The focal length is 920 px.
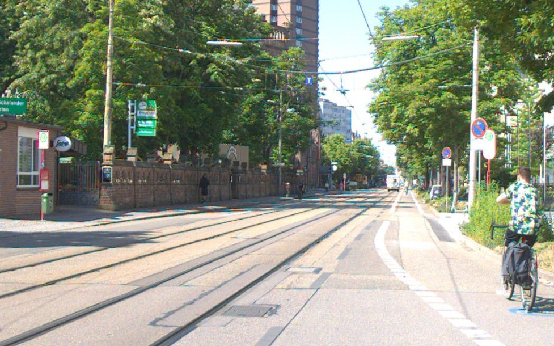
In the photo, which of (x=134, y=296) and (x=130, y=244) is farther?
(x=130, y=244)

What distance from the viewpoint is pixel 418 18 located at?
180 feet

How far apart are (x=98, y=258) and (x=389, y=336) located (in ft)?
33.4

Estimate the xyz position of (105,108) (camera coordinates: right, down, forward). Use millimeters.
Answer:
(-8722, -3135, 46877)

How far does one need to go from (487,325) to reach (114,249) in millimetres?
12221

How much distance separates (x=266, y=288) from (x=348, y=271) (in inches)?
105

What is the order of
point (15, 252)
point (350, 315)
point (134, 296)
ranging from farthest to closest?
point (15, 252) > point (134, 296) > point (350, 315)

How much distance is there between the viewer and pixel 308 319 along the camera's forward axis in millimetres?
10130

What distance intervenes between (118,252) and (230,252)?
93.1 inches

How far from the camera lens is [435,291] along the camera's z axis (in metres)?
12.8

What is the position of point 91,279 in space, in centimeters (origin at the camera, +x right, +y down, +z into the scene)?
(-284, 155, 1412)

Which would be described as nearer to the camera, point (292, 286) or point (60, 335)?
point (60, 335)

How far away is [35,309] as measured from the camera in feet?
35.7

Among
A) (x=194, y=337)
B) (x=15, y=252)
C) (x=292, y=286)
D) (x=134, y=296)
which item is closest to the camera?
(x=194, y=337)

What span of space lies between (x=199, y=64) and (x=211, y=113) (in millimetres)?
3490

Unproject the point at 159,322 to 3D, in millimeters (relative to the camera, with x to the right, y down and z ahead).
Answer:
(-1281, 1554, 10074)

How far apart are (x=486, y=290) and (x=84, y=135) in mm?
36288

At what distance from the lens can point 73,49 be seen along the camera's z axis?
5375 centimetres

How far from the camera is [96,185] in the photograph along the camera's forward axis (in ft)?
165

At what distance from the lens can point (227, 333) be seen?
9279 millimetres

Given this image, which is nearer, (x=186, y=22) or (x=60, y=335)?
(x=60, y=335)

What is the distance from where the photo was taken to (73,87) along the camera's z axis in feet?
178

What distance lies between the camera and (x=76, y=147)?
41.6 metres
